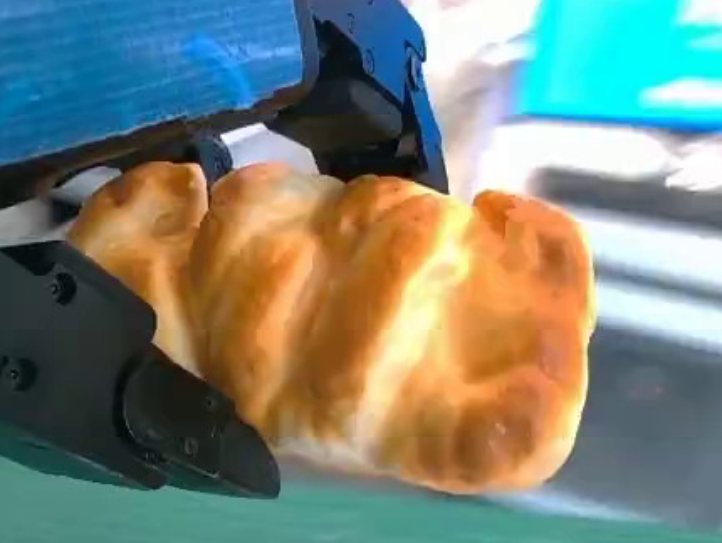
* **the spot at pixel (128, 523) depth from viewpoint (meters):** 0.37
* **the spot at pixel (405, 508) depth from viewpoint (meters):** 0.43
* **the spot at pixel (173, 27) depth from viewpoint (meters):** 0.07
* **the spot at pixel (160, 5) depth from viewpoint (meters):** 0.07
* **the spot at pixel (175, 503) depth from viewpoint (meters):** 0.39
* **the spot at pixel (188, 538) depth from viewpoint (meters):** 0.37
